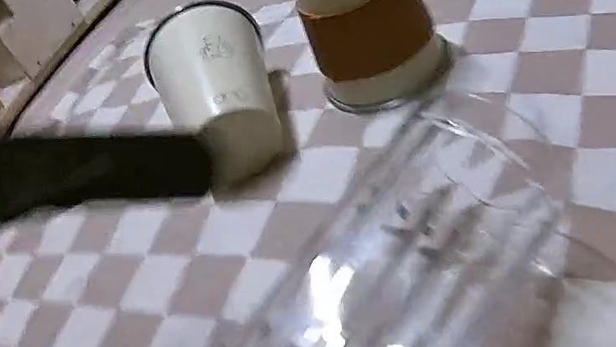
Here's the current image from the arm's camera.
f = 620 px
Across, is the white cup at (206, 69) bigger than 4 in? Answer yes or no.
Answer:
No
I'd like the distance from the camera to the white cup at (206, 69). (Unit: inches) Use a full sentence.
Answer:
Seen from the camera, the white cup at (206, 69) lies at a depth of 13.5 in.
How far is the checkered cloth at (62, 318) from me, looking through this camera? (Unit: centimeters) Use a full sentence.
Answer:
The distance between the lens and the checkered cloth at (62, 318) is 34.5 cm.
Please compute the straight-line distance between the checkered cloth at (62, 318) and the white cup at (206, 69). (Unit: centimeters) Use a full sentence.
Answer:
The Euclidean distance from the checkered cloth at (62, 318) to the white cup at (206, 69) measures 17.6 cm.
